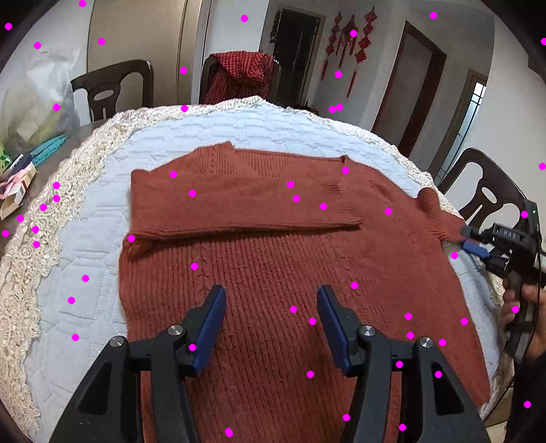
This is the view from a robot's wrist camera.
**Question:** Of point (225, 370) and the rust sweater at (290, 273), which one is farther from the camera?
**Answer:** the rust sweater at (290, 273)

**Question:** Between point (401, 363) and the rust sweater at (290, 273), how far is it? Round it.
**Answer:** 4 inches

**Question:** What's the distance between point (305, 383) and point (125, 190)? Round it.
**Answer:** 10 inches

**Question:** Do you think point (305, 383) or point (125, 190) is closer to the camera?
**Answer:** point (305, 383)

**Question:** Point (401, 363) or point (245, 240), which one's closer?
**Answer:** point (401, 363)

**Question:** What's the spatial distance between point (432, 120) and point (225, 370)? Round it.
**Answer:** 125 inches

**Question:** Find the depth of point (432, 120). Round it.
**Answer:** 72 inches

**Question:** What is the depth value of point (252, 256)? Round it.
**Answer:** 6 inches

